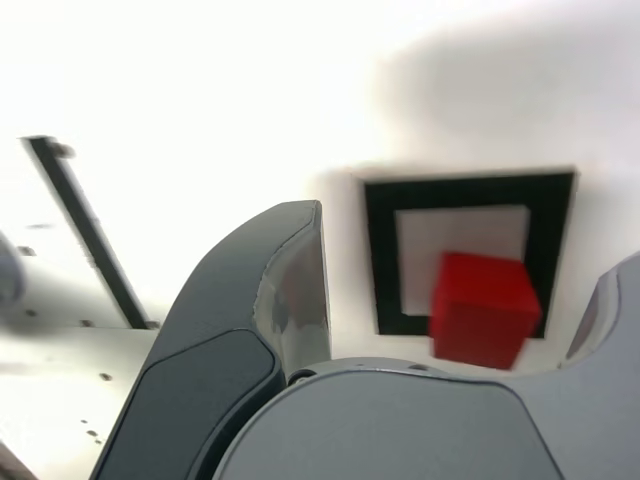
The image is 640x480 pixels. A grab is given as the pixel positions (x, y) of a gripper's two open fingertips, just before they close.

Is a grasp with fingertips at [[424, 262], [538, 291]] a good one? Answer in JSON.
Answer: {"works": true}

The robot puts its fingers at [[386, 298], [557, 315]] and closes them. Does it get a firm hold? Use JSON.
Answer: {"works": true}

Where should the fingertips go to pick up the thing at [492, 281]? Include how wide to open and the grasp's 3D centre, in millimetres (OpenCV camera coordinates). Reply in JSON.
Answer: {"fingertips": [[394, 289], [555, 304]], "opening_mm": 82, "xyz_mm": [83, 30, 208]}

